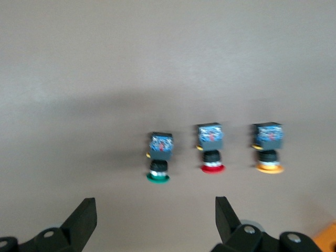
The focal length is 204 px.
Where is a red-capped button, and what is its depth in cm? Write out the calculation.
Location: (211, 148)
Endpoints: (208, 123), (211, 173)
Span in pixels = √((211 - 208)² + (173 - 123)²) = 50 px
Actual span ≈ 7.8 cm
Depth = focal length × actual span / span in pixels = 204 × 7.8 / 50 = 31.8 cm
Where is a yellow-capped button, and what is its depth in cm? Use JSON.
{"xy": [269, 148], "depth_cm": 31.0}
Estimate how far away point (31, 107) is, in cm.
32.4
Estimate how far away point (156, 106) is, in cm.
32.4
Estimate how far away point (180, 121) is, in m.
0.329
